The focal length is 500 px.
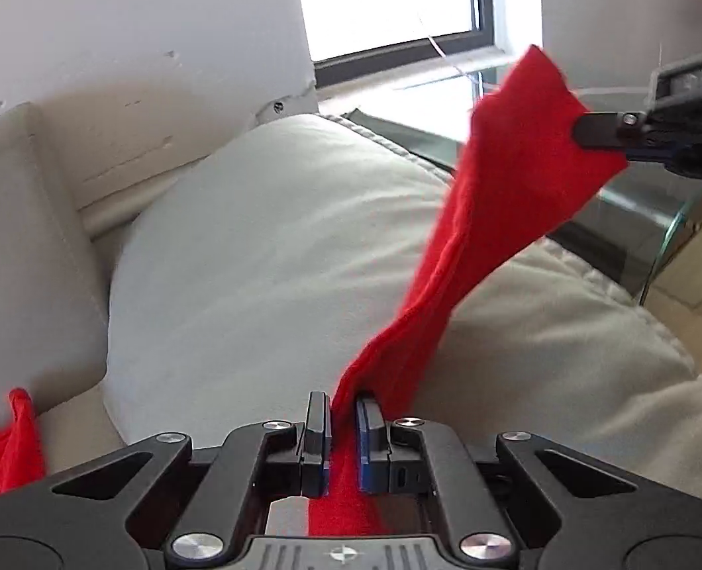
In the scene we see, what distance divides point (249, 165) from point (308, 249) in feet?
0.482

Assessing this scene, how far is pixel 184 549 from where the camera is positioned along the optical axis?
5.8 centimetres

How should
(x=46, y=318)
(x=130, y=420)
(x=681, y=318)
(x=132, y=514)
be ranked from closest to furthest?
1. (x=132, y=514)
2. (x=130, y=420)
3. (x=46, y=318)
4. (x=681, y=318)

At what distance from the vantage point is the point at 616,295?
27.5 centimetres

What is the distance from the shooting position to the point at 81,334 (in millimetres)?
388

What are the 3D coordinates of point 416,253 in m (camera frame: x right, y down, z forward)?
(0.039, -0.019, 0.293)

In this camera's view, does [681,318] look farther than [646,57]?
No

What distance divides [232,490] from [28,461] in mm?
334

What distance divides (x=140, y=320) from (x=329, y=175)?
18.8cm

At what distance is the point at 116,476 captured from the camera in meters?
0.079

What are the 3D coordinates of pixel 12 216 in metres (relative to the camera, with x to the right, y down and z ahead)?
(-0.294, -0.060, 0.351)

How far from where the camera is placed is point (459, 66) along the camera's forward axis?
80.2 cm

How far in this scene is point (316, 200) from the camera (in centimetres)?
35.6

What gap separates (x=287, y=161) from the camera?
16.16 inches

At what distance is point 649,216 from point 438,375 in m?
0.295

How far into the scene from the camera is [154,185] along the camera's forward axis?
541mm

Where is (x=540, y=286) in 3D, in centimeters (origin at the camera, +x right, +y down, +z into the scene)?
(10.8, 0.1, 26.5)

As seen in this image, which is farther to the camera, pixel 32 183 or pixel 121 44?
pixel 121 44

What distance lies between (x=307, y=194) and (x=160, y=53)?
0.297m

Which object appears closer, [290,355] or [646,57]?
[290,355]

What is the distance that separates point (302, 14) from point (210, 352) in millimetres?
475

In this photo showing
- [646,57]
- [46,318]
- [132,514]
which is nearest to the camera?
[132,514]

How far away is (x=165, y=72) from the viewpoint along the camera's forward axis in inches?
19.76
